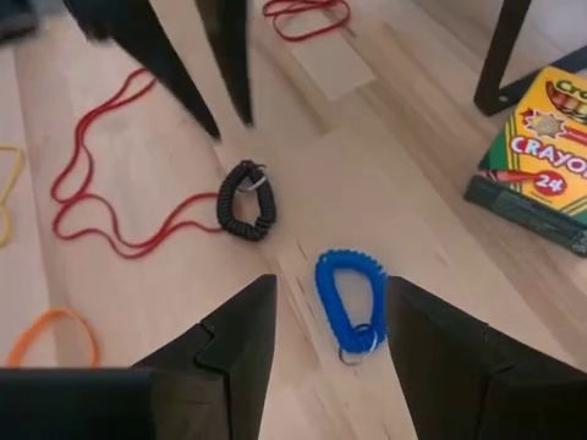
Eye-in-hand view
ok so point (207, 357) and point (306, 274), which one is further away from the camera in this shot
point (306, 274)
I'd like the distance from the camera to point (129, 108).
33.1 centimetres
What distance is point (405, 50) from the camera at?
30.7 centimetres
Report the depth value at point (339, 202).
25.3 centimetres
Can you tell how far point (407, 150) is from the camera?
26.2 centimetres
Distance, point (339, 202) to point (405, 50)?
14.4 centimetres
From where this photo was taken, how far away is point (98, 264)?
26.2 centimetres
